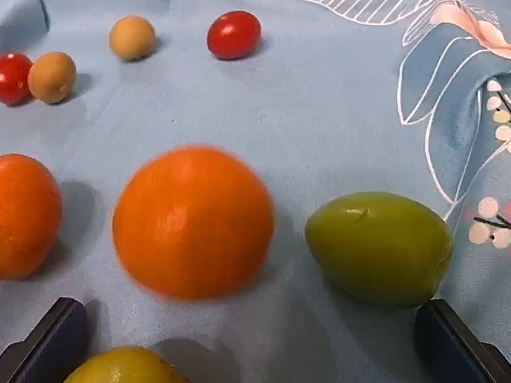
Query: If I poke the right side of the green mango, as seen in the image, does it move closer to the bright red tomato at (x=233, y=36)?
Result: yes
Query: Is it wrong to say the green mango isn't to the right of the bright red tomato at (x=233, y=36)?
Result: yes
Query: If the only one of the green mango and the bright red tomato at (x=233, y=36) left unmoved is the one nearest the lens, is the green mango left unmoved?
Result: yes
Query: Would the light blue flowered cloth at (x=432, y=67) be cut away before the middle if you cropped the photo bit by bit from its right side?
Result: yes
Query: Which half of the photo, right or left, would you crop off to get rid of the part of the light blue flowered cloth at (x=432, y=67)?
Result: right
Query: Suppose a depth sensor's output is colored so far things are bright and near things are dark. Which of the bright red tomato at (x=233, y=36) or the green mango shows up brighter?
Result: the bright red tomato
